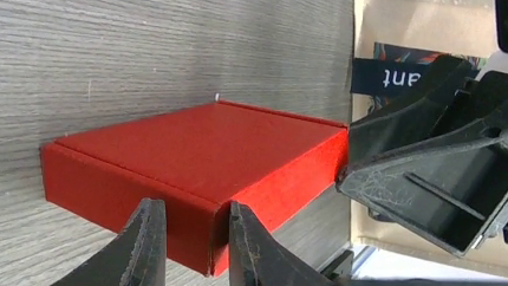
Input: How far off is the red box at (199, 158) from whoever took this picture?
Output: Around 0.175 m.
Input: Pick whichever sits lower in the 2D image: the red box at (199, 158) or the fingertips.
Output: The fingertips.
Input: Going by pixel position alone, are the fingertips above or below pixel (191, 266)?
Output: Above.
